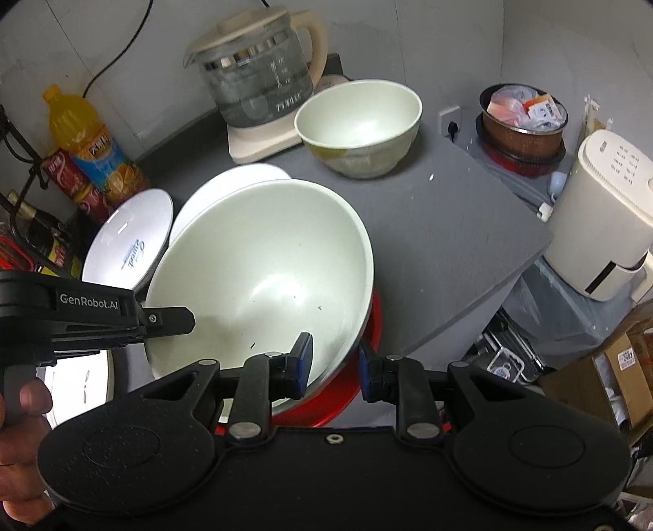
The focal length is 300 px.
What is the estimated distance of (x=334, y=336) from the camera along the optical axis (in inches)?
6.75

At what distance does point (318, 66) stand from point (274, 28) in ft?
0.499

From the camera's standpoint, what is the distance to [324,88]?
457mm

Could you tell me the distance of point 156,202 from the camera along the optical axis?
0.406 m

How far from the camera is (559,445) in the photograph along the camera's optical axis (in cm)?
4.2

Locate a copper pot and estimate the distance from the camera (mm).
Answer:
(524, 122), 529 mm

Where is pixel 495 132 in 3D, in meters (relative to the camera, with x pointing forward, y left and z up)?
(0.587, -0.379, 0.328)

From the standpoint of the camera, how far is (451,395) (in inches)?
3.09

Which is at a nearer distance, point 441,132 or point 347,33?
point 347,33

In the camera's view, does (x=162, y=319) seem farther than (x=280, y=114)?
No

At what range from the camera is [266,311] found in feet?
0.675

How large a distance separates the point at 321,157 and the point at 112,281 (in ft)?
1.203

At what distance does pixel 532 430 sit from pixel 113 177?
570mm

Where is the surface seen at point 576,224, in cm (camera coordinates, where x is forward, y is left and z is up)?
(38.1, -40.1, 7.9)

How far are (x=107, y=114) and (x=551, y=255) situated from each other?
86.8 centimetres

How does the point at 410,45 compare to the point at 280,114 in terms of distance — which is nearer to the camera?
the point at 280,114

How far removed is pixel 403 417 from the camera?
0.062 m

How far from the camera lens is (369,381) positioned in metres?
0.093
